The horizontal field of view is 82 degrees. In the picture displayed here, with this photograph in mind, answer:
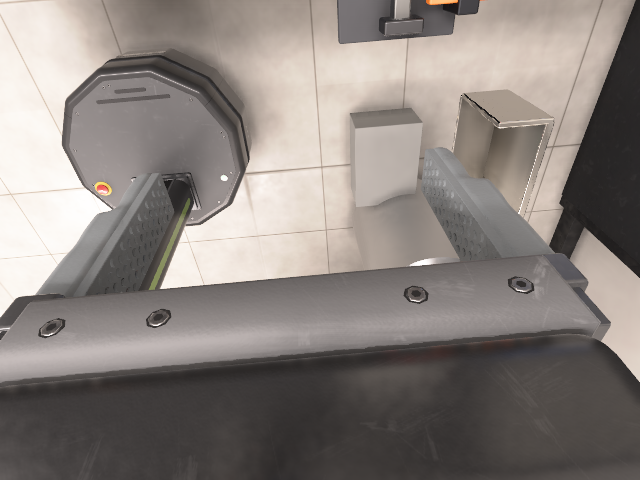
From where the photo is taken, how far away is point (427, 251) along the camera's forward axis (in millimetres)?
1103

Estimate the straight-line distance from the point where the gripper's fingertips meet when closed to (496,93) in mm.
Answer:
322

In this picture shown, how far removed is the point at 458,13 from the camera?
309mm

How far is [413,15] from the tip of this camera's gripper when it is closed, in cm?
26.7

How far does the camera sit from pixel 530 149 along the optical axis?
1.159 feet

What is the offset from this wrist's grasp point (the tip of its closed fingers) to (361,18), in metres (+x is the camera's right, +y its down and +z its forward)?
(0.049, -0.179, 0.181)

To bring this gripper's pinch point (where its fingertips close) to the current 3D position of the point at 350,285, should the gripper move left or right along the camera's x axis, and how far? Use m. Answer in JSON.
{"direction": "right", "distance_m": 0.017}

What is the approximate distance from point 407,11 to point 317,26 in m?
0.938

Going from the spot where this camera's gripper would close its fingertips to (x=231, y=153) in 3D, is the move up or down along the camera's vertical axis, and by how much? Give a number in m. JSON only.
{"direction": "up", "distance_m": 0.231}

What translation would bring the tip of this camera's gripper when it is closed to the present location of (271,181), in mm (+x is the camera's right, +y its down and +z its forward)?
(-180, -204, 1292)

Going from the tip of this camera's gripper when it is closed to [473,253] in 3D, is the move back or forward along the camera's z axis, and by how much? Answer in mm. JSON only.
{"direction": "back", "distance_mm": 45}

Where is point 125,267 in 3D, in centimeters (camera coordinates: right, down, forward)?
(-6.2, 0.9, 11.9)

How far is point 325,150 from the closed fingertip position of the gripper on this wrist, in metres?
1.266

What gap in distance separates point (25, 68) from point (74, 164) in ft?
1.250

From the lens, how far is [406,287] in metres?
0.074

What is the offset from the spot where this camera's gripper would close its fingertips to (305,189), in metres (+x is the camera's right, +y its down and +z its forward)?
(-0.048, -0.177, 1.323)

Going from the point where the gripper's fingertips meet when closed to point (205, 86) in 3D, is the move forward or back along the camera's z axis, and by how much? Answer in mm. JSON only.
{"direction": "forward", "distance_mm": 855}

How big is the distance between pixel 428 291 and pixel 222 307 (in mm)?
41

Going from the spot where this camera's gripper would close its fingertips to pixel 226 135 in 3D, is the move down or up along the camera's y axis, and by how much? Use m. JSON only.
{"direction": "up", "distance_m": 0.275}

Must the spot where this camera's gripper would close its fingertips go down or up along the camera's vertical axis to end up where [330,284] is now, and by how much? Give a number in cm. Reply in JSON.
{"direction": "down", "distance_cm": 3.5}
